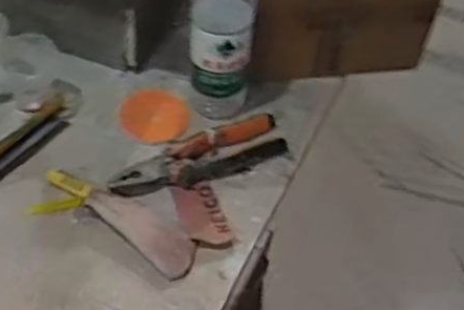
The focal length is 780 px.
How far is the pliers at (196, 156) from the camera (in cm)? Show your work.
Opposite edges: (110, 193), (282, 137)
Physical size parallel to the image plane ≈ 19.5 cm
Apparent size = √((282 - 110)² + (193 - 137)²) = 181 px
Depth = focal length × physical size / apparent size = 780 × 19.5 / 181 = 84.0 cm
